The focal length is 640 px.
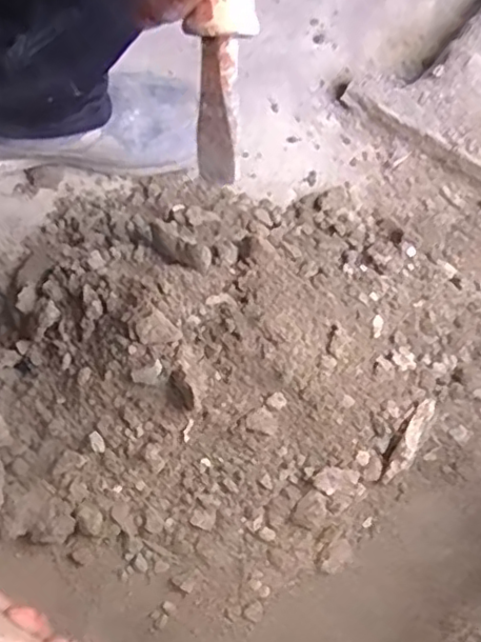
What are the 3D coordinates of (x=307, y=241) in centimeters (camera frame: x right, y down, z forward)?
(5.9, -6.8, 58.0)

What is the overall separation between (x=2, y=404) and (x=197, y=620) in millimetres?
227

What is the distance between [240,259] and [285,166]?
0.17 m

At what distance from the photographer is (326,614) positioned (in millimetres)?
476

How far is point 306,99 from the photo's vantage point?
2.244 feet

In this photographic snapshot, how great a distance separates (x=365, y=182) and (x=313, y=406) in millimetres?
264

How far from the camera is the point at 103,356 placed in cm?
47.0

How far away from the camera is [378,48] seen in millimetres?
713

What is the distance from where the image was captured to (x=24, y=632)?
35.5cm

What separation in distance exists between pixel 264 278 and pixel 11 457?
0.793 ft

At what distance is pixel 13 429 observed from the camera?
499 millimetres

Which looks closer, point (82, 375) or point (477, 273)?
point (82, 375)

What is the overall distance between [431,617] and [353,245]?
31.8 centimetres

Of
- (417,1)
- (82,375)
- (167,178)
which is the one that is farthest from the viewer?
(417,1)

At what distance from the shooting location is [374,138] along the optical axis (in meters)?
0.66

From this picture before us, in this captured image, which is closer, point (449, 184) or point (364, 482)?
point (364, 482)

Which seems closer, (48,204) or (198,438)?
(198,438)

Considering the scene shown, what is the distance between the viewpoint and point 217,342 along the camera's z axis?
0.45 m

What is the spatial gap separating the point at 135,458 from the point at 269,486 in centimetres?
10.5

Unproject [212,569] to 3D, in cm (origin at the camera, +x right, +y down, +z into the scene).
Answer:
(-2.2, 19.3, 48.0)

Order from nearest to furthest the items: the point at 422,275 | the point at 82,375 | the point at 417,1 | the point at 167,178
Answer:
the point at 82,375, the point at 422,275, the point at 167,178, the point at 417,1

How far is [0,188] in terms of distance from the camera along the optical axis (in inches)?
24.46

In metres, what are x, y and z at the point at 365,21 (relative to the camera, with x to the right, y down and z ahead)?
(0.131, -0.311, 0.718)
